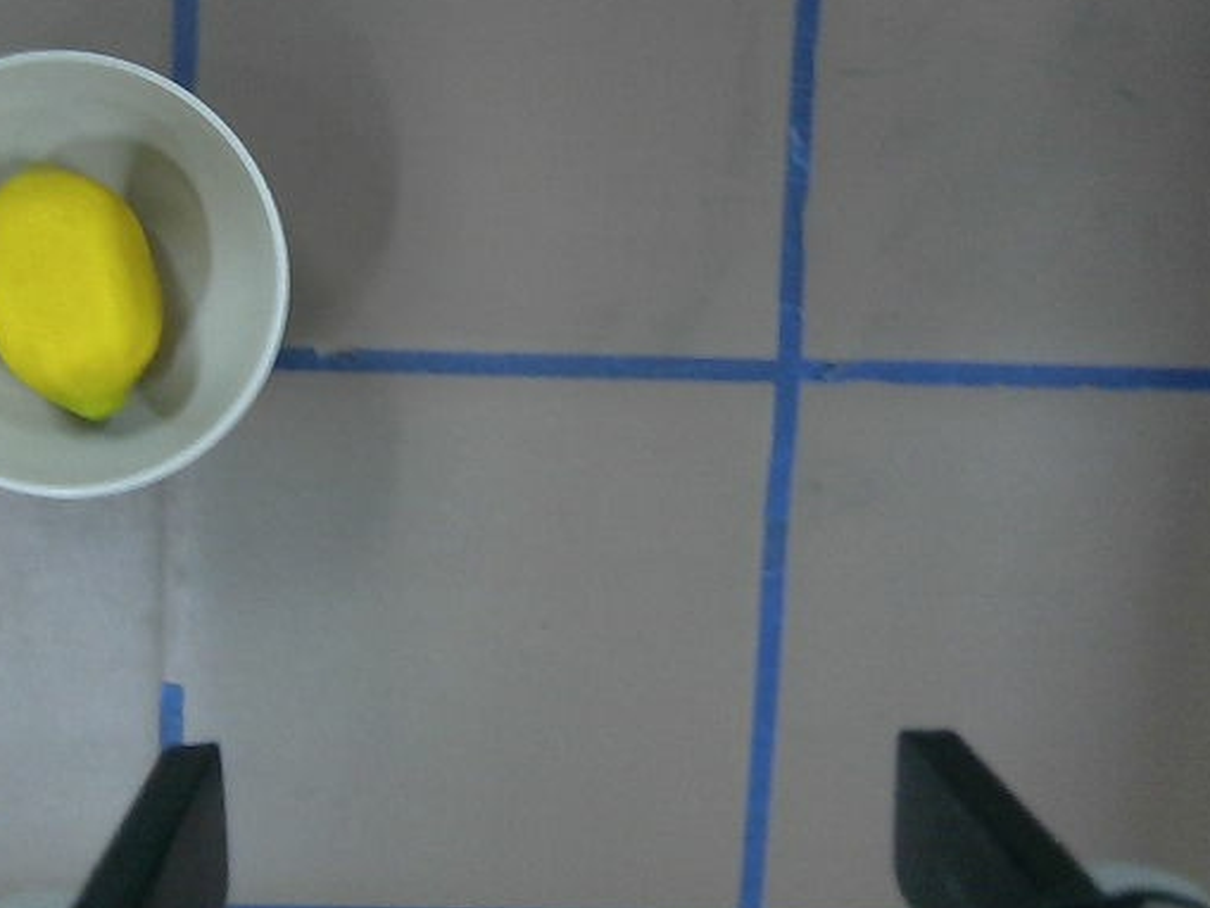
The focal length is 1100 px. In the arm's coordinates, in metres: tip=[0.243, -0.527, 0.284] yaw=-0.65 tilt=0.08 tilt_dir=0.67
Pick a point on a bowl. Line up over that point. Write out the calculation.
Bowl: pixel (98, 115)
Where the gripper would land: (494, 488)
Gap right in the image ≈ -0.143 m
Gap up in the image ≈ 0.146 m
Image right, in the arm's axes = (cos(yaw), sin(yaw)) = (cos(-0.65), sin(-0.65)) = (0.796, -0.605)
Image up, in the arm's axes = (-sin(yaw), cos(yaw)) = (0.605, 0.796)
Move = gap right × image right + gap up × image up = -0.143 × (0.796, -0.605) + 0.146 × (0.605, 0.796) = (-0.025, 0.203) m
Goal = tip + move = (0.243, -0.527) + (-0.025, 0.203) = (0.218, -0.324) m
Distance to move = √((-0.025)² + 0.203²) = 0.205 m
Already lined up (within 0.02 m)? 0.205 ≥ 0.02, so no
